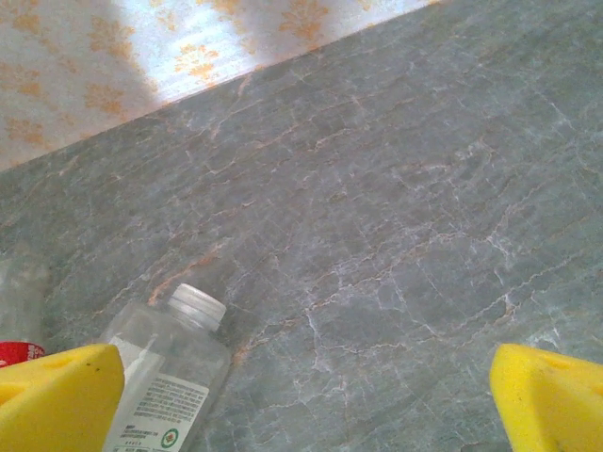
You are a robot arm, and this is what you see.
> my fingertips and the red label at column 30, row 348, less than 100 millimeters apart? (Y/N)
N
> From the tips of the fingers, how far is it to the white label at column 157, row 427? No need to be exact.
About 200 millimeters
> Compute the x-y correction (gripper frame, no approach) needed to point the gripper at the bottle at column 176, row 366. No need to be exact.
Left 85 millimeters, down 117 millimeters
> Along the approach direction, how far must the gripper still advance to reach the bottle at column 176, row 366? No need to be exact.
About 106 millimeters
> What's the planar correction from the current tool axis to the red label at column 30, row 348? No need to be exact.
Left 247 millimeters, down 172 millimeters
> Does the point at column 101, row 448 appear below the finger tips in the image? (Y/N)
Y
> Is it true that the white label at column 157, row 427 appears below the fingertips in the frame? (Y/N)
Y
